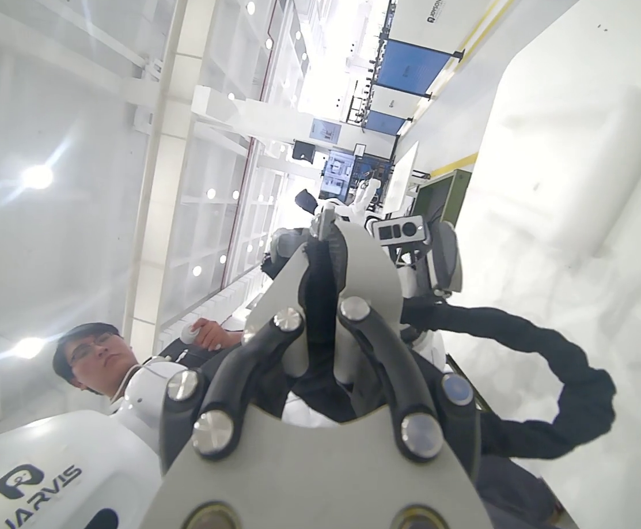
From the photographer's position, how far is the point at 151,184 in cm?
437.9

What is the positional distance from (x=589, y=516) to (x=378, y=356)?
31.4cm

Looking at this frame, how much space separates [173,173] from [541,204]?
5.036 meters

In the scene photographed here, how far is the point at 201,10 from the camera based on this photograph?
379.5 cm

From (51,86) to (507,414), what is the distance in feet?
14.736

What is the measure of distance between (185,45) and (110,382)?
16.940ft

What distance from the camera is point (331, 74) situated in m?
6.718

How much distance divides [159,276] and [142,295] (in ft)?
1.784

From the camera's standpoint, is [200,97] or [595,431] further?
[200,97]

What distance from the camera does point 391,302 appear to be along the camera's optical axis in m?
0.108

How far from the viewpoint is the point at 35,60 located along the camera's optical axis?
93.92 inches

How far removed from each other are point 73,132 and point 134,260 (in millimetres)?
2194

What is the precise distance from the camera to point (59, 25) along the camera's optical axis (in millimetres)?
2456

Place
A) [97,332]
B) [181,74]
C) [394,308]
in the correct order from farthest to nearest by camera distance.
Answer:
[181,74], [97,332], [394,308]

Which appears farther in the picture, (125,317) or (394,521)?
(125,317)

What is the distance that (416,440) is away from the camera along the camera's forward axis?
0.063 m

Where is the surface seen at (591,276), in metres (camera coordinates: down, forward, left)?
(0.013, 0.273, -0.282)

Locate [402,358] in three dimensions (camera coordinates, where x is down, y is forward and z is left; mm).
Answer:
(28, 82, -24)

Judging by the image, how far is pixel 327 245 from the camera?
0.132m

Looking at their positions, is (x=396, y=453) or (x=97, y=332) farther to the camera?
(x=97, y=332)

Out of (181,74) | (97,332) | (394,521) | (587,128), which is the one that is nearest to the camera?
(394,521)

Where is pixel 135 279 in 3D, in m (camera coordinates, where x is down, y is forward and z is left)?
(0.274, 4.753, 3.246)

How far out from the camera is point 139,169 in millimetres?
4300
